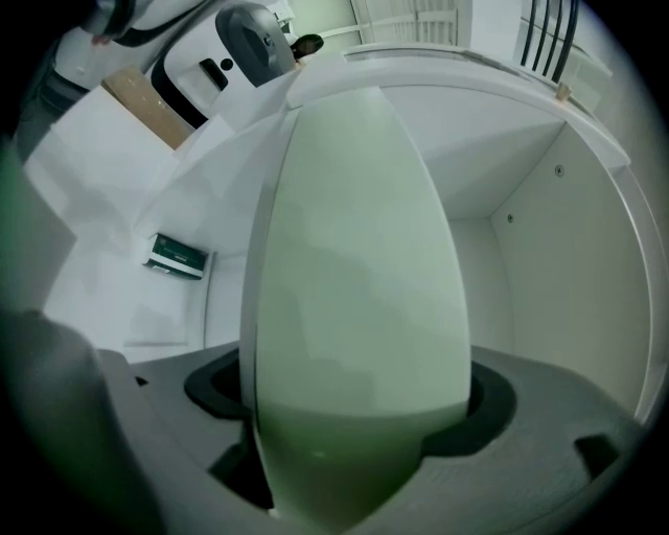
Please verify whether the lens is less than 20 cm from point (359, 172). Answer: Yes
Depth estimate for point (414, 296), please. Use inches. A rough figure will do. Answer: 2 in
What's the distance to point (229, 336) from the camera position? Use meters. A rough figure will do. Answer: 0.33 m
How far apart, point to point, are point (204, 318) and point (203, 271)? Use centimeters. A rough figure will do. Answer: 13 cm
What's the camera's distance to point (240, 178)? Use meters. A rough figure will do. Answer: 0.17 m
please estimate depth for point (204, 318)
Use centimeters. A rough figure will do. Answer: 36 cm
